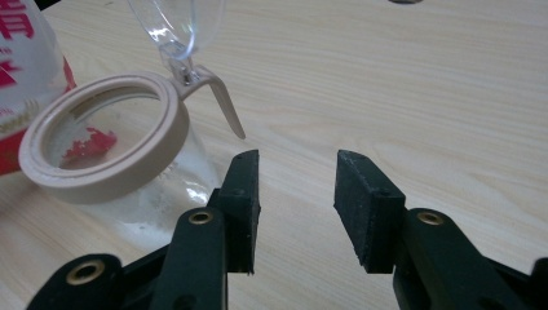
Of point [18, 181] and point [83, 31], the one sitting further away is point [83, 31].
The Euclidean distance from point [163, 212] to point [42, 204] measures 0.151 metres.
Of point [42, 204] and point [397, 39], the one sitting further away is point [397, 39].
